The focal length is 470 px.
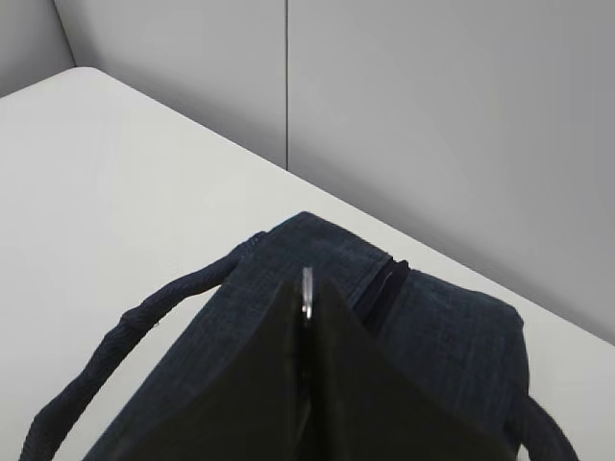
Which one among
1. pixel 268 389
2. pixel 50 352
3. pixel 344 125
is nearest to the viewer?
pixel 268 389

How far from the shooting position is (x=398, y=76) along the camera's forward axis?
16.39 inches

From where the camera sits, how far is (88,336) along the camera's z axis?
1.247 ft

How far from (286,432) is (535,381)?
1.186 ft

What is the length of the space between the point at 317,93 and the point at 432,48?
14.9cm

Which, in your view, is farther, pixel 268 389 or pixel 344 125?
pixel 344 125

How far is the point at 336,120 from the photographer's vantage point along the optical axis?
0.503m

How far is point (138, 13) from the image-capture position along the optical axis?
0.612 m

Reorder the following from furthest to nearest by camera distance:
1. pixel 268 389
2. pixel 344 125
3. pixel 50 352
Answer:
pixel 344 125, pixel 50 352, pixel 268 389

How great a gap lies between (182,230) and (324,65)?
0.215 metres

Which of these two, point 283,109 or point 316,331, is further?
point 283,109

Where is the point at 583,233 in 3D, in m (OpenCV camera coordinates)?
(0.221, 0.017, 0.383)

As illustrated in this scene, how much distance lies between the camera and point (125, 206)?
0.485 meters

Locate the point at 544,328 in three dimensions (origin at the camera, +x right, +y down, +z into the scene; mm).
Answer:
(195, 96, 394)

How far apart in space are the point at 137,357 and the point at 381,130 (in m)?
0.299

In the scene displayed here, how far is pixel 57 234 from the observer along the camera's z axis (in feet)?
1.493

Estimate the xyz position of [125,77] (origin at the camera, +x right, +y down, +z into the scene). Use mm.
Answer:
(-284, -210, 731)

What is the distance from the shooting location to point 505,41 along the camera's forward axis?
0.336 m

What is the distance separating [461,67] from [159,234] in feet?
1.017

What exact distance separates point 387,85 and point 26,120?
0.449 metres

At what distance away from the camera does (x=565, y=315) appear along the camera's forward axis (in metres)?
0.447

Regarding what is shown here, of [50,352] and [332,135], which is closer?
[50,352]

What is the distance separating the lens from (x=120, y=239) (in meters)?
0.453
